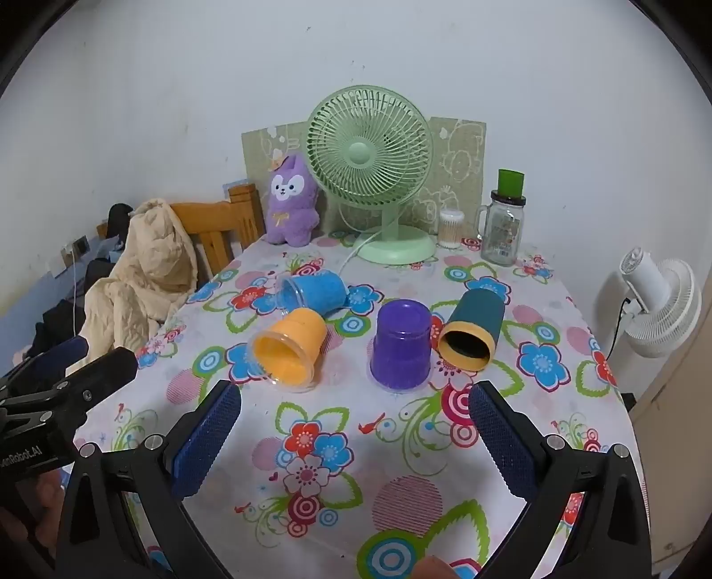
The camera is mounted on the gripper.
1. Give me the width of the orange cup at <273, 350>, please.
2.7 in.
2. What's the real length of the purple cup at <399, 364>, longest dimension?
3.8 in.
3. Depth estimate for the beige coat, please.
25.6 in.
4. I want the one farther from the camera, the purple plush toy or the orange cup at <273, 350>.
The purple plush toy.
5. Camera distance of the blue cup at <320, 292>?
14.3 in.
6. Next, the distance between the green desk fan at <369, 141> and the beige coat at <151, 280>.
27.8 in.
